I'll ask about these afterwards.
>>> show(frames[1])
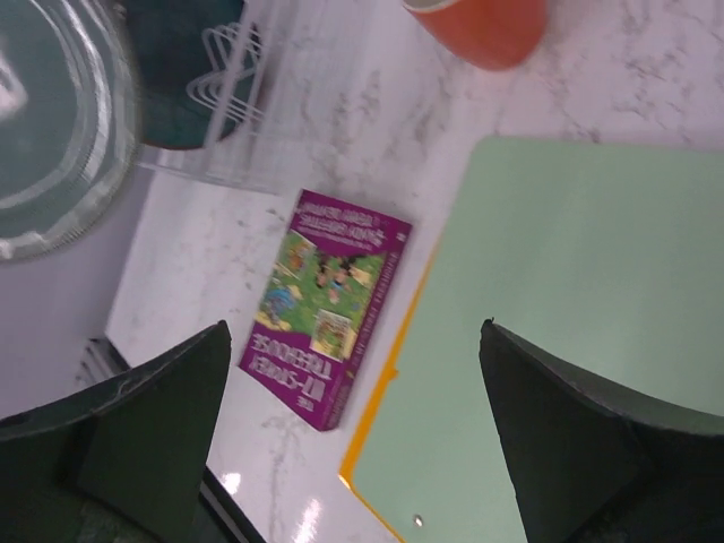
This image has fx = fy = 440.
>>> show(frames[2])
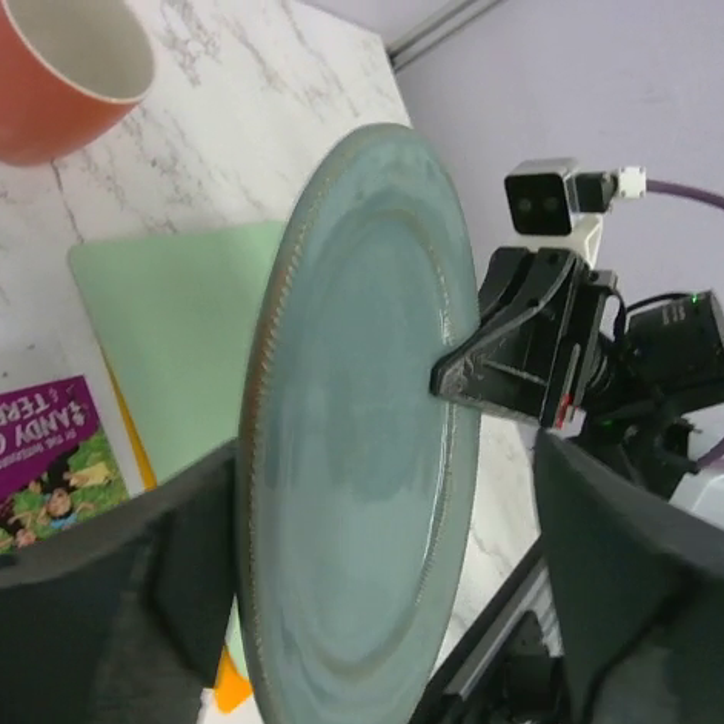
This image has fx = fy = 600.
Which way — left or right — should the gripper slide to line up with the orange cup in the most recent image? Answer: left
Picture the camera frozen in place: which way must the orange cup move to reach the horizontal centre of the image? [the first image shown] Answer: left
